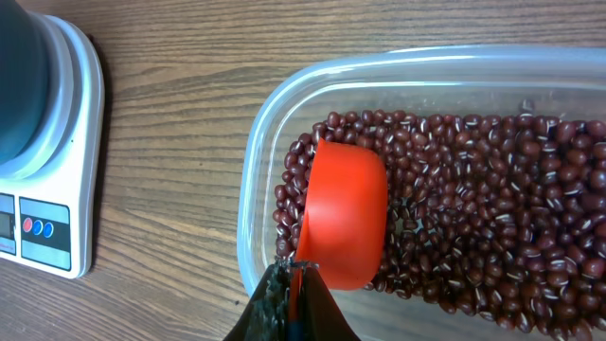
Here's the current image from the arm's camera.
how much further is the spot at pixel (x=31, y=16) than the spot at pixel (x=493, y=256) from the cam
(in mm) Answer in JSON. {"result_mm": 101}
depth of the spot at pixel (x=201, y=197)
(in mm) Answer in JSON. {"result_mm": 226}
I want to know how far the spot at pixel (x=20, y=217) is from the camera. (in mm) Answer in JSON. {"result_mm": 270}
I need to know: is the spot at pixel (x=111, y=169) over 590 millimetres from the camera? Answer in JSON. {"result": false}
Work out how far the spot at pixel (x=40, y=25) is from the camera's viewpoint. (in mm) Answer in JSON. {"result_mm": 236}
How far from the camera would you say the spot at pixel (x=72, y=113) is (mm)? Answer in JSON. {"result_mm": 241}
